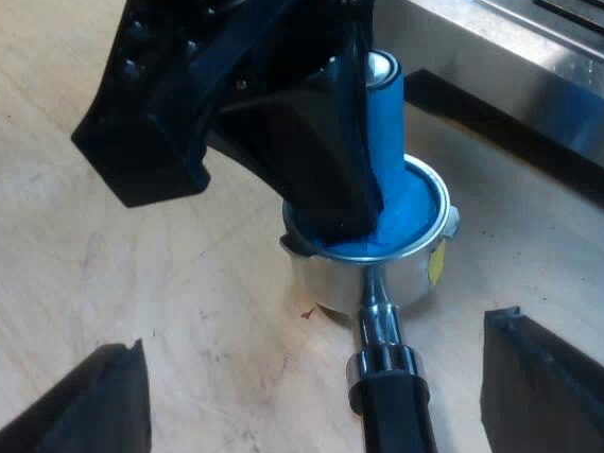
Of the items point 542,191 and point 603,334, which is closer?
point 603,334

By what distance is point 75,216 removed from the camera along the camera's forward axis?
0.948 feet

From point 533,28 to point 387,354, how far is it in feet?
0.481

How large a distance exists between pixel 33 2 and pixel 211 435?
30.5cm

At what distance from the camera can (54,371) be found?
0.242 m

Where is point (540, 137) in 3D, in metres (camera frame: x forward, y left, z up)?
(0.272, -0.099, 0.037)

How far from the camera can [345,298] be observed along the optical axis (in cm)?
22.8

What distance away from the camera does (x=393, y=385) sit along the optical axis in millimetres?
203

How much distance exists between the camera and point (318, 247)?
0.218 m

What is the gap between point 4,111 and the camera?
0.337m

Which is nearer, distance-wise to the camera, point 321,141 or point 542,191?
point 321,141

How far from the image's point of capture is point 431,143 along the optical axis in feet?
0.994

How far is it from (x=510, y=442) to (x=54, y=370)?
18.7 centimetres

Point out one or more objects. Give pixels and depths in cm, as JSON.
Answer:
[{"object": "espresso machine", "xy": [525, 58], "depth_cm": 25.8}, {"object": "holder", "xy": [377, 281], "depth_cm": 22.1}, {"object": "tamper", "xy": [387, 111], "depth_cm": 18.7}]

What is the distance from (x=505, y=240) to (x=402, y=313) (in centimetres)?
5.6

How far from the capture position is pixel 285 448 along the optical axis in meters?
0.218

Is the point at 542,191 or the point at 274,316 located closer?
the point at 274,316

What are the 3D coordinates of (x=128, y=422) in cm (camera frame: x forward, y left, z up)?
(10.3, 2.7, -3.1)
